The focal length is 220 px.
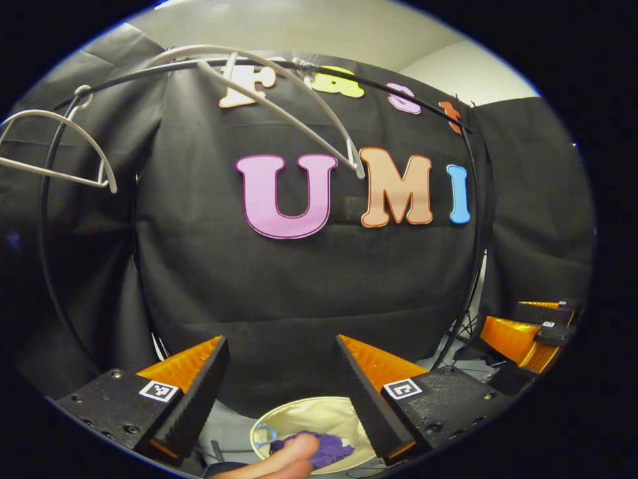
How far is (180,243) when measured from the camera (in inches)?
19.77

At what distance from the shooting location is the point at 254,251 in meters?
0.582

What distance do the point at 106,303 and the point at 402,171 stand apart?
3.373 feet

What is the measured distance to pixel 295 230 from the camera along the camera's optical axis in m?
0.615

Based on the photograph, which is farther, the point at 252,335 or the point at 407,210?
the point at 407,210

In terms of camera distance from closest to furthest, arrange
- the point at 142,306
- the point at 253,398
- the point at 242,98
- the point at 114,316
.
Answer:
the point at 114,316 → the point at 142,306 → the point at 242,98 → the point at 253,398

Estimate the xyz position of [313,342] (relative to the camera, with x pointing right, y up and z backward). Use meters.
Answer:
(-0.005, -0.406, -0.659)

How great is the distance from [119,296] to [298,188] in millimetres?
639

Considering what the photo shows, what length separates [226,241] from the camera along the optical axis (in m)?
0.553

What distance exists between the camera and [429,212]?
0.724 m

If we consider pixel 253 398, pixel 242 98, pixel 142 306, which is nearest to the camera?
pixel 142 306

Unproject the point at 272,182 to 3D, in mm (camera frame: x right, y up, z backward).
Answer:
(-131, 188, -584)

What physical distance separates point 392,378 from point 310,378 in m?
0.811

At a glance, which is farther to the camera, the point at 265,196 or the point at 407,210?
the point at 407,210

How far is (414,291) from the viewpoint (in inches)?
27.82

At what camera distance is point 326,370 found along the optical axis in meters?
0.694

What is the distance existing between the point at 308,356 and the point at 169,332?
1.624ft

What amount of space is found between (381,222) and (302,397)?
0.880m

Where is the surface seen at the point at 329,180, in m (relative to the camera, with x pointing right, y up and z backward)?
(0.036, 0.203, -0.627)

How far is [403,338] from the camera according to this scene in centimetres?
72.5

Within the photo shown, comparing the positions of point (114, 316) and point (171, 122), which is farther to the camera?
point (171, 122)

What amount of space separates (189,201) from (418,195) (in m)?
0.759

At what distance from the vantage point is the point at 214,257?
541 mm
